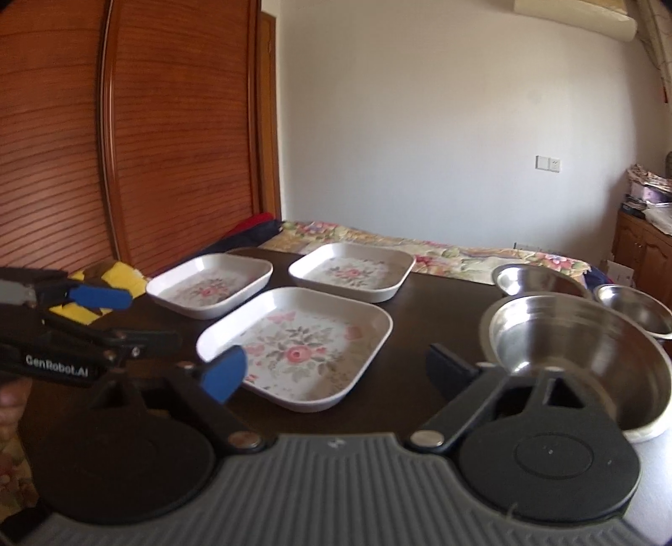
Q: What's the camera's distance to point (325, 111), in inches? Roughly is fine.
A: Roughly 81 in.
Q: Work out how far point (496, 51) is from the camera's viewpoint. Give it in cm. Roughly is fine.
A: It's 142 cm away.
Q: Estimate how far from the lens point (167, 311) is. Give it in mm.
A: I'd estimate 344 mm.
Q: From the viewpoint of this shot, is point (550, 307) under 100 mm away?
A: no
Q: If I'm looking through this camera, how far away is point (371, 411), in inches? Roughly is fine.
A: Roughly 8 in.
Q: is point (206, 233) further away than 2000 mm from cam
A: no
